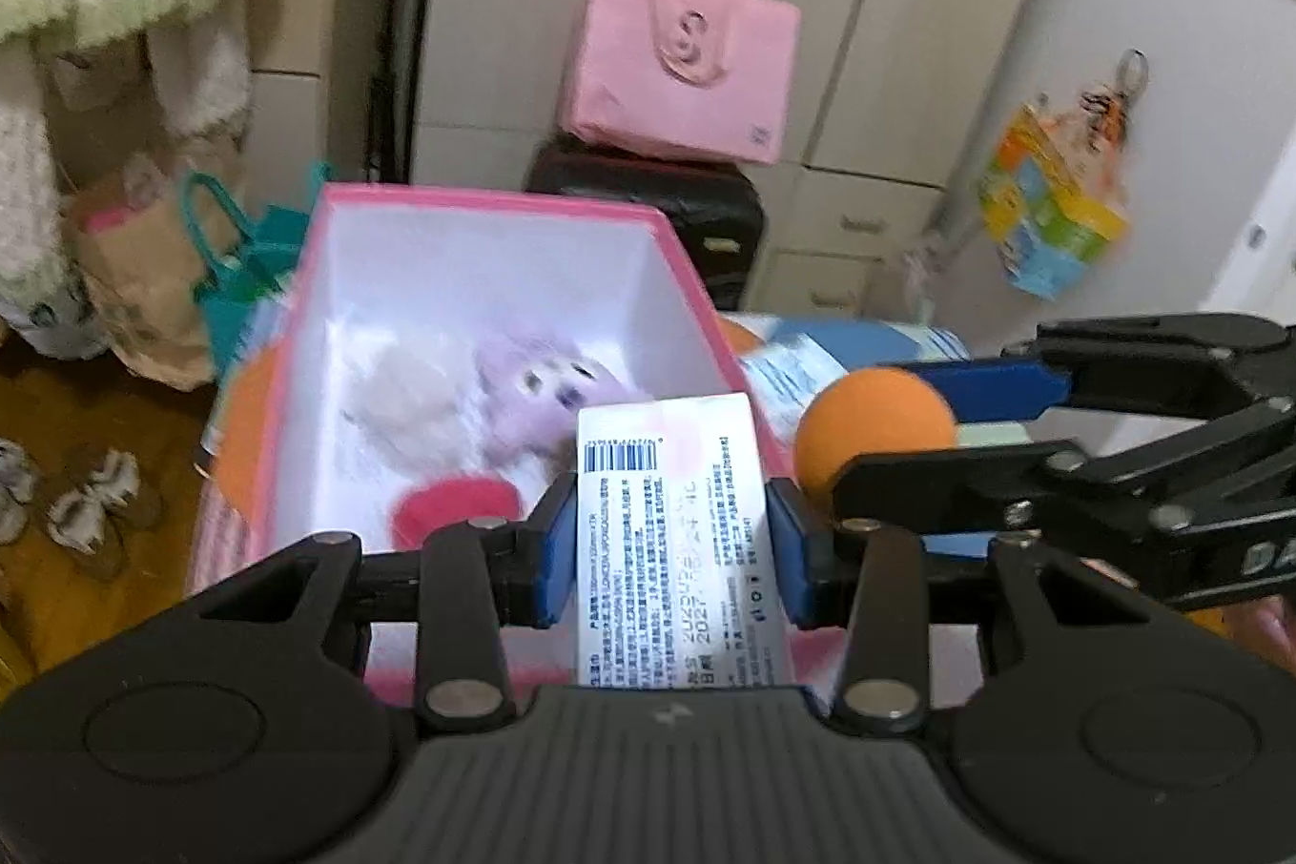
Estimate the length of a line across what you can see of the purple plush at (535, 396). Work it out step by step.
Real size: about 8.1 cm
Endpoints: (485, 401), (626, 387)
Apparent size = sqrt((626 - 485)^2 + (401 - 387)^2) = 142 px
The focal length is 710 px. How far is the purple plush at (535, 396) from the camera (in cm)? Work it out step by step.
Distance = focal length * real size / apparent size = 710 * 8.1 / 142 = 40.5 cm
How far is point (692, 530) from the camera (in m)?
0.13
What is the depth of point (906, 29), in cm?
112.5
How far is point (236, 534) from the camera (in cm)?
29.8
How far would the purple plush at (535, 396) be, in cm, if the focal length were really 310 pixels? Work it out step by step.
Distance = focal length * real size / apparent size = 310 * 8.1 / 142 = 17.7 cm
